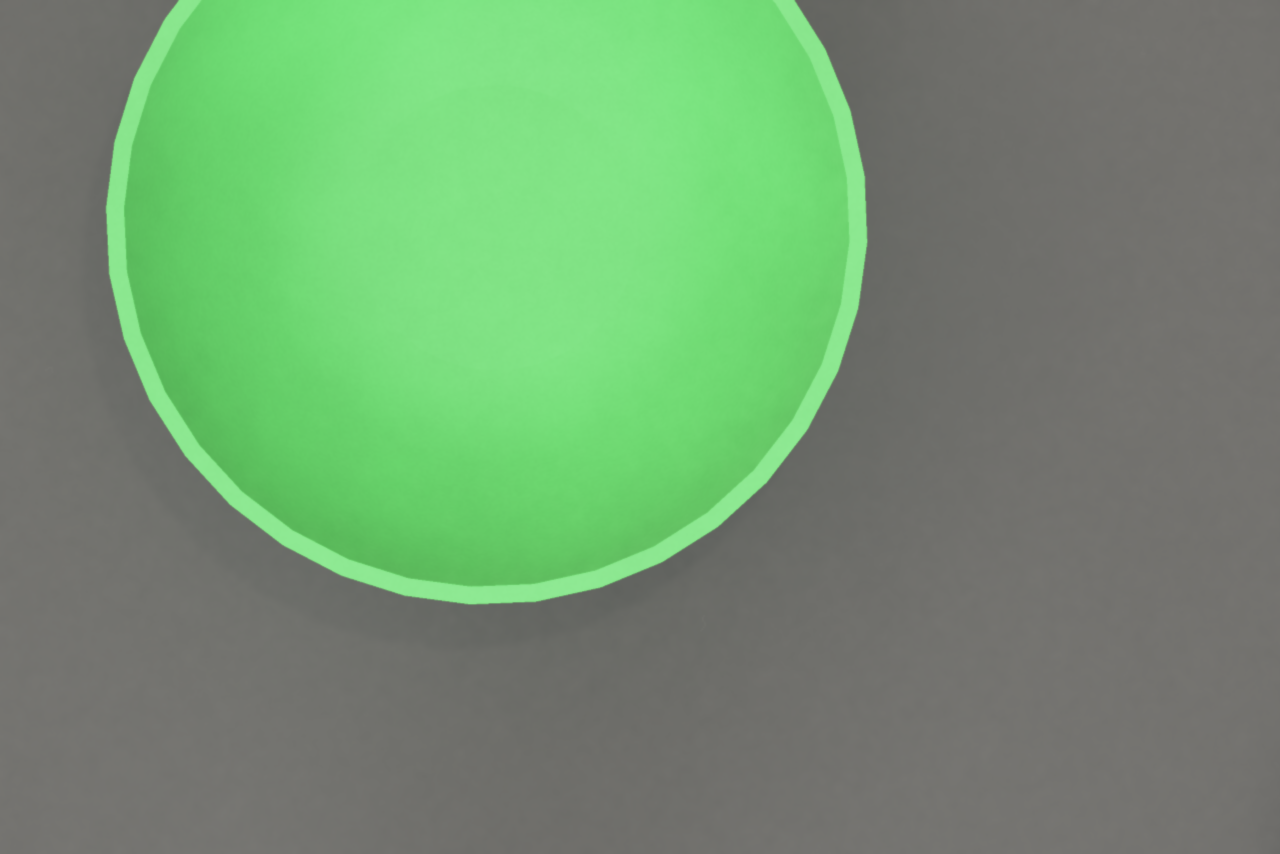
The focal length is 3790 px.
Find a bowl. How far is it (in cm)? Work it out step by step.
Position in the image: (486, 273)
Edge pixels: (116, 302), (858, 302)
Size in pixels = 858 - 116 = 742 px
Actual size ~ 12.8 cm
Distance = focal length * actual size / size in pixels = 3790 * 12.8 / 742 = 65.4 cm
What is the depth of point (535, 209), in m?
0.696
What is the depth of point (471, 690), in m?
0.704
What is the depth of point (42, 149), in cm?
70.0
